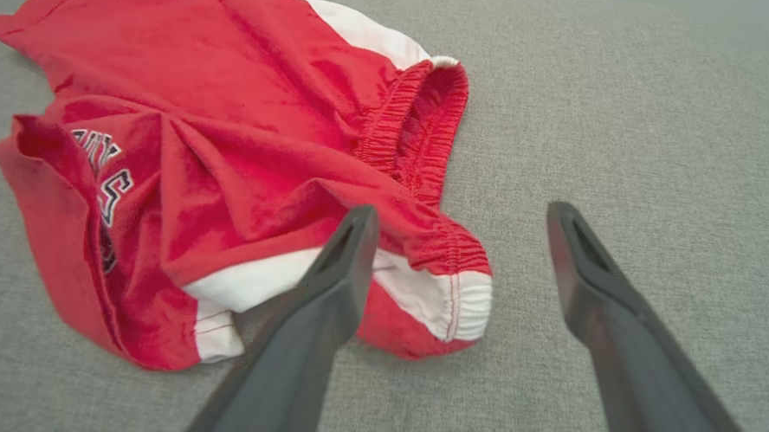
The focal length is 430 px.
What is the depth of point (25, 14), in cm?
28.0
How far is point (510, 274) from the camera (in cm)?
20.7
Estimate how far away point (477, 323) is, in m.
0.15
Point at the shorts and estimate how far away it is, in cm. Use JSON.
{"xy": [238, 95], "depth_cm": 24.9}
